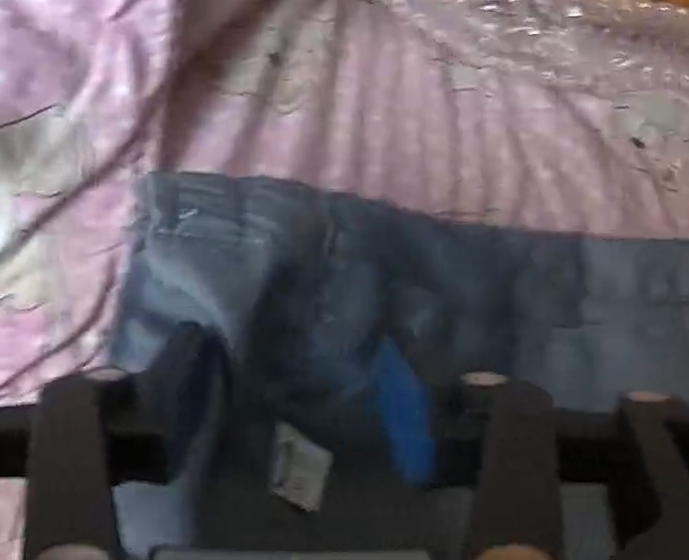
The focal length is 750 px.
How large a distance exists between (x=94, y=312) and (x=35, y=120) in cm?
6.6

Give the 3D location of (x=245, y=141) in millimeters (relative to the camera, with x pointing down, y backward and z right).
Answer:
(-48, -255, -35)

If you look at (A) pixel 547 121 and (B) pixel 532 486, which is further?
(A) pixel 547 121

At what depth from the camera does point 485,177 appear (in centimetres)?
26.9

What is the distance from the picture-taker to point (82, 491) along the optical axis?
73mm

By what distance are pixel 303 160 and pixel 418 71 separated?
0.070 meters

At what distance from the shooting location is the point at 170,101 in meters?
0.253

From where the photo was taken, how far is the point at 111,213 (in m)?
0.223

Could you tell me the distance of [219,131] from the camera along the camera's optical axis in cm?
25.5

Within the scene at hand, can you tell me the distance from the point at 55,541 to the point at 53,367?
145 millimetres

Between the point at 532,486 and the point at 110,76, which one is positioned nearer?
the point at 532,486

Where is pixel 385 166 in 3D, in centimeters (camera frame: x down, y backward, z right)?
(-4.0, -26.3, 1.5)

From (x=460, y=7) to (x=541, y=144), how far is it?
0.069 meters

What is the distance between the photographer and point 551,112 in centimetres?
29.3

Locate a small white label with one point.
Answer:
(300, 474)

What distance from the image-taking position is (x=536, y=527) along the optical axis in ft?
0.231

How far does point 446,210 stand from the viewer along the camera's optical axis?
25.8 centimetres
